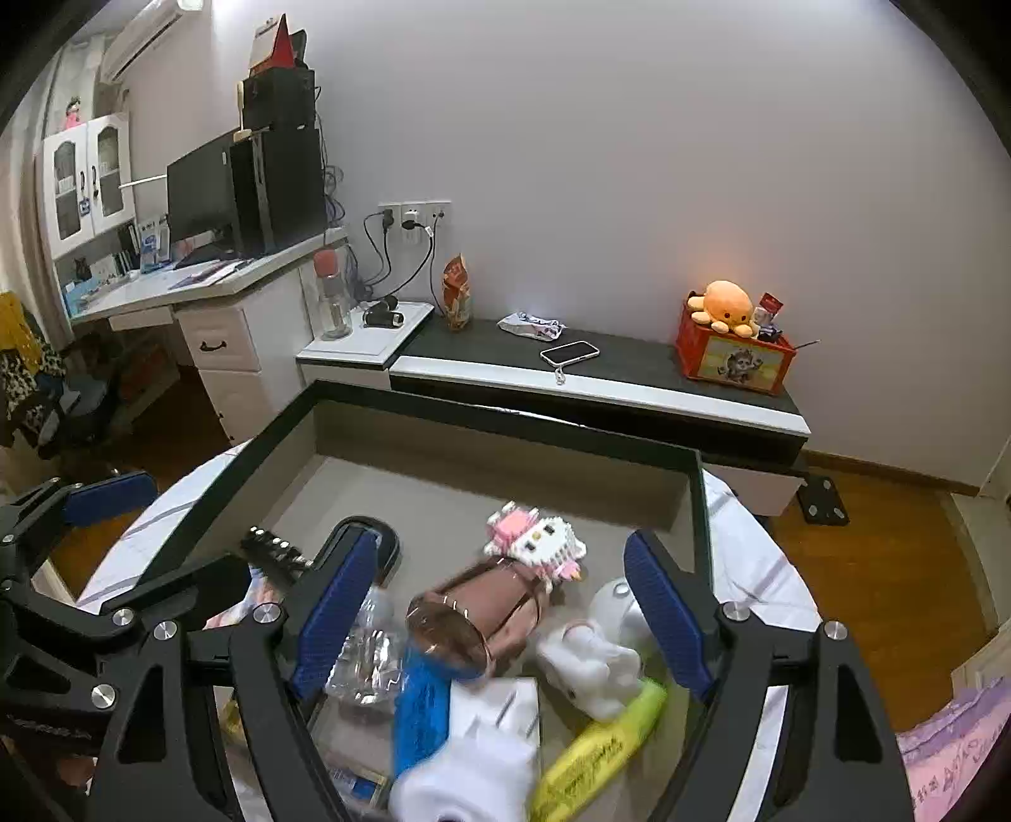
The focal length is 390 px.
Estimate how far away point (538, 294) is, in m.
1.150
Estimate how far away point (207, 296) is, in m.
0.717
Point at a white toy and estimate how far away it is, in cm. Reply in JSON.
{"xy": [545, 543], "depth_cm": 19.6}
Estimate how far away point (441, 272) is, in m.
1.156
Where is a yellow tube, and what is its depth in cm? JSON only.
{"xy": [605, 746], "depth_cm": 12.7}
